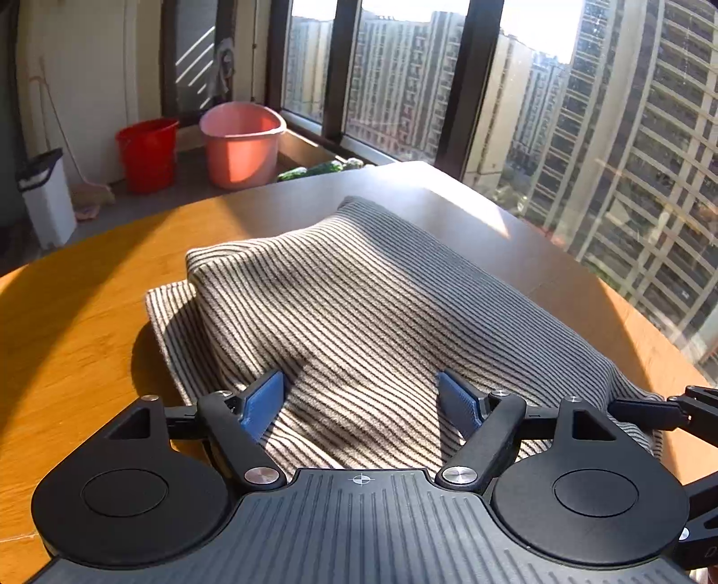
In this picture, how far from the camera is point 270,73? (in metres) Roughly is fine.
1.5 m
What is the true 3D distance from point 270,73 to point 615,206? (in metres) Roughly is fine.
1.8 m
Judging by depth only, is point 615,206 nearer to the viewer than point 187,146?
yes
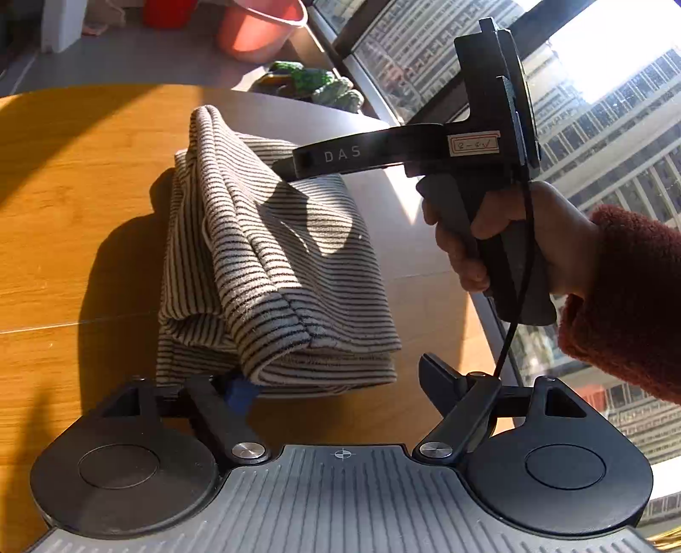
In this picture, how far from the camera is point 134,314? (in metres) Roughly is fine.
0.2 m
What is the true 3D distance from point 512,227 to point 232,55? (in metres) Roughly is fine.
1.5 m
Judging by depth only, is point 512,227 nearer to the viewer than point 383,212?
yes
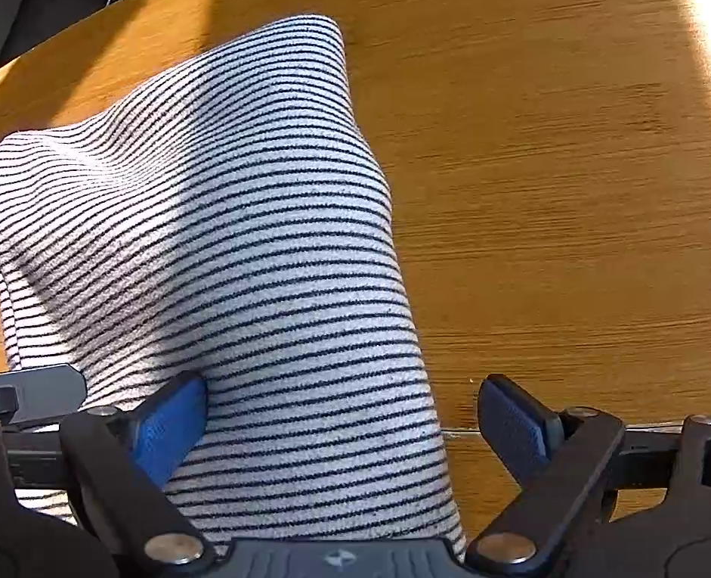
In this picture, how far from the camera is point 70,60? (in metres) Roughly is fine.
0.3 m
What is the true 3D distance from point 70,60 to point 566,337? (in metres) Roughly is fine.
0.4 m
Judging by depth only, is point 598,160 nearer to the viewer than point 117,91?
yes
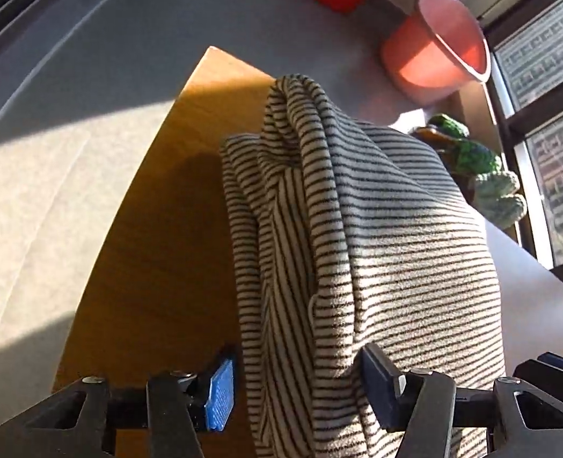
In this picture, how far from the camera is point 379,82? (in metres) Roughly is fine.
1.3 m
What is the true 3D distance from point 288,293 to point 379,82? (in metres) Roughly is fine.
1.4 m
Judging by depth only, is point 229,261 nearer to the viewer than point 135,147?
yes
